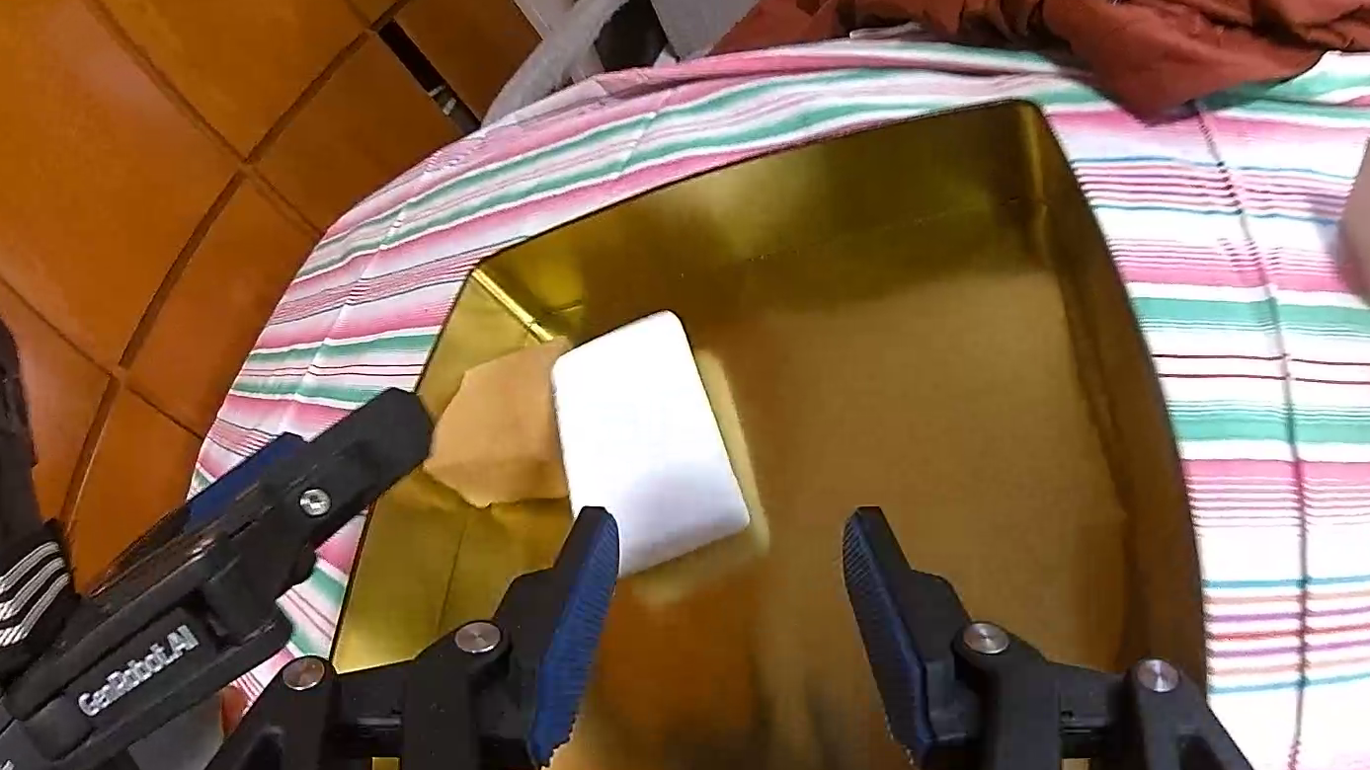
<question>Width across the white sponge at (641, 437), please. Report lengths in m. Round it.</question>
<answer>0.06</answer>
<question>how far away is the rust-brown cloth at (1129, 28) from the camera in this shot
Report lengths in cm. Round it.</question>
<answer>21</answer>
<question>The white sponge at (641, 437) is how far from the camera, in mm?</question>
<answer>215</answer>
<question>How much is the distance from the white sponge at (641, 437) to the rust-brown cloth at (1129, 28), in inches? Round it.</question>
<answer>11</answer>
